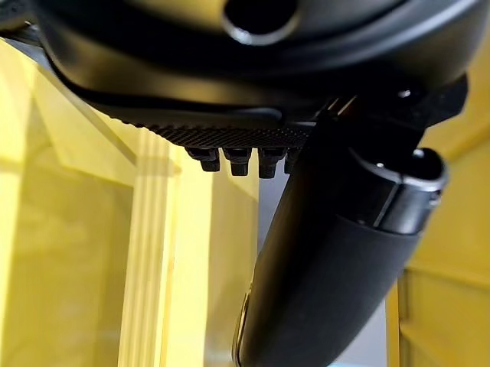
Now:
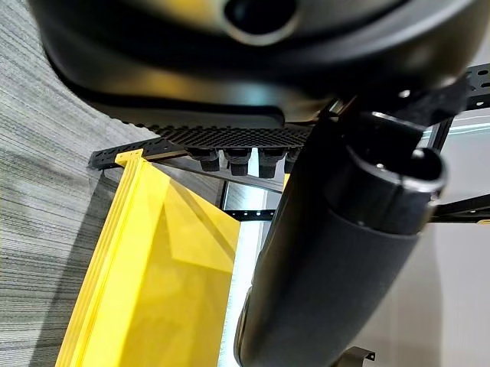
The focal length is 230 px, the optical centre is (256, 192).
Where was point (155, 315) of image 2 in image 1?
[44, 220]
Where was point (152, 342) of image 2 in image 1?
[47, 247]
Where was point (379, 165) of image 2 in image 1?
on the gripper
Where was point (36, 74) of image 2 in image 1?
out of view
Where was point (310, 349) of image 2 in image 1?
on the gripper
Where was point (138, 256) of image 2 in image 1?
[6, 153]
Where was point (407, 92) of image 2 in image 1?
on the gripper
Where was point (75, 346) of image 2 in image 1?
out of view
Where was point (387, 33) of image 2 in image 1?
on the gripper
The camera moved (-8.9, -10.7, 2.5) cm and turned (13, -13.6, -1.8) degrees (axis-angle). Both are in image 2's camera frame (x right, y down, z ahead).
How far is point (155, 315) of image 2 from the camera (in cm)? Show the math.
Same point in image 1: (44, 220)
Lens distortion: small
With the camera's turn undone = (44, 220) rotated by (-13, 13.6, 1.8) degrees = (120, 261)
Shift in y = 261 - 315 = -54 px
Pixels from centre = 261 - 192 = 69 px
Depth = (focal length * move down - pixels from centre * move ahead) / shift = (230 * (-10.7) - 69 * 2.5) / (-54) = (-2461 - 172.5) / (-54) = -2633.5 / (-54) = 48.8 cm
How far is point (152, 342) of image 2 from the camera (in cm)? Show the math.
Same point in image 1: (47, 247)
Lens distortion: small
With the camera's turn undone = (47, 247) rotated by (-13, 13.6, 1.8) degrees = (118, 286)
Shift in y = 286 - 342 = -56 px
Pixels from centre = 286 - 192 = 94 px
Depth = (focal length * move down - pixels from centre * move ahead) / shift = (230 * (-10.7) - 94 * 2.5) / (-56) = (-2461 - 235) / (-56) = -2696 / (-56) = 48.1 cm
